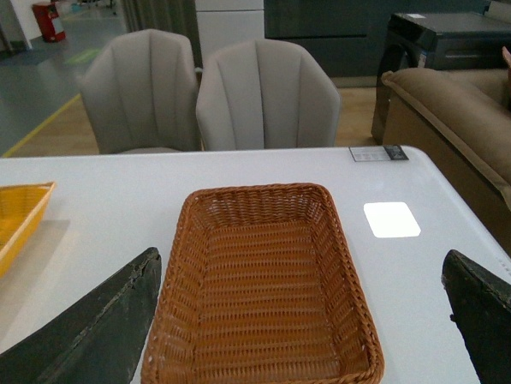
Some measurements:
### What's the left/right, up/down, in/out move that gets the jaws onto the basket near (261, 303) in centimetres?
left 3 centimetres, down 30 centimetres and forward 24 centimetres

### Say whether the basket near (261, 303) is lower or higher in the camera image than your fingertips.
lower

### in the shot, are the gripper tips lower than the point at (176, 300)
no

